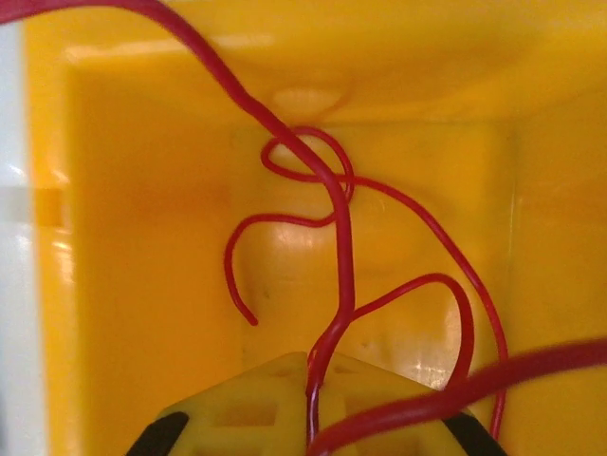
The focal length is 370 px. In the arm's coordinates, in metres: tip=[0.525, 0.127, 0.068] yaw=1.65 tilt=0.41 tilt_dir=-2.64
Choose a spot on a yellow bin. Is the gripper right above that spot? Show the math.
Yellow bin: at (142, 237)
Going straight down, the gripper lands at: (330, 316)
Gap right in the picture ≈ -0.036 m
Gap up in the picture ≈ 0.035 m
Picture right, in the arm's axes = (cos(yaw), sin(yaw)) = (cos(1.65), sin(1.65)) = (-0.079, 0.997)
Picture up, in the arm's axes = (-sin(yaw), cos(yaw)) = (-0.997, -0.079)
Move = gap right × picture right + gap up × picture up = -0.036 × (-0.079, 0.997) + 0.035 × (-0.997, -0.079) = (-0.032, -0.039) m
New position = tip + move = (0.525, 0.127) + (-0.032, -0.039) = (0.493, 0.088) m
Length of the move = √((-0.032)² + (-0.039)²) = 0.050 m
Lined up (within 0.02 m)? 0.050 ≥ 0.02, so no
